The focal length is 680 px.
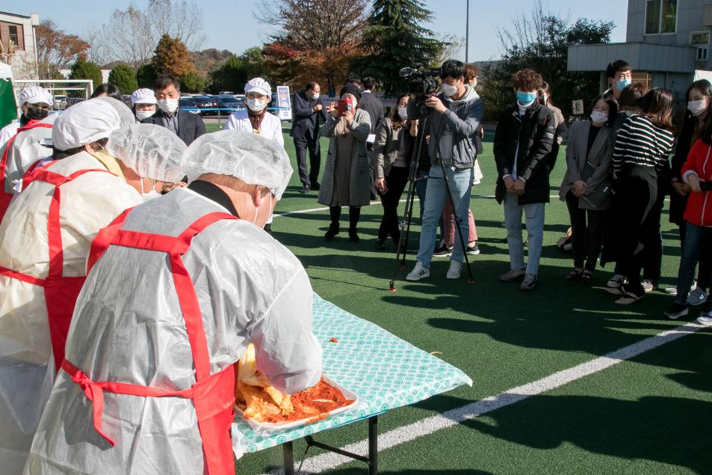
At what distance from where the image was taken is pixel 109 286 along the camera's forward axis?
6.65 ft

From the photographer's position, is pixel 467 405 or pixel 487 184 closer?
pixel 467 405

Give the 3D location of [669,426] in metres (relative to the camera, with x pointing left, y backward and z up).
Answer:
(-1.82, -3.88, -1.10)

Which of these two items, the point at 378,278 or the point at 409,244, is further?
the point at 409,244

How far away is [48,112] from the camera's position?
21.3 feet

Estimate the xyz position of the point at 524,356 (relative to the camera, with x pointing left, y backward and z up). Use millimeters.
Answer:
(-1238, -4939, -870)

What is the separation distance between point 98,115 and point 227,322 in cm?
175

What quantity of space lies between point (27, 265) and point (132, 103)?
533cm

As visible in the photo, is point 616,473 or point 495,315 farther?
point 495,315

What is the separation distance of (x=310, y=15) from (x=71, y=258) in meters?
45.7

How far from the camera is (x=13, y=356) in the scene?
288cm

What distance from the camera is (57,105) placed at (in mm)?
26536

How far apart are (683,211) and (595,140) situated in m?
1.00

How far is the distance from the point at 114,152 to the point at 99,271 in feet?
4.30

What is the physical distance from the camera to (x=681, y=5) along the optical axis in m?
29.0

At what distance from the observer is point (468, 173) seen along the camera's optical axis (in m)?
6.49

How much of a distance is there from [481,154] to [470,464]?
14858 mm

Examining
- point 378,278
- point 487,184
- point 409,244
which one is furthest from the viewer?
point 487,184

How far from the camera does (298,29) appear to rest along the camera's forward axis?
4614 centimetres

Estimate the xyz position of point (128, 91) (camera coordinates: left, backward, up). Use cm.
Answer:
(1293, -3923, 829)

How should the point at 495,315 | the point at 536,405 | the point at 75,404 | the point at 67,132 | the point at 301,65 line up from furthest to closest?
the point at 301,65 → the point at 495,315 → the point at 536,405 → the point at 67,132 → the point at 75,404

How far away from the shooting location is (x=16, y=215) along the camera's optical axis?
2.89 m

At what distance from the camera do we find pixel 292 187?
43.2 feet
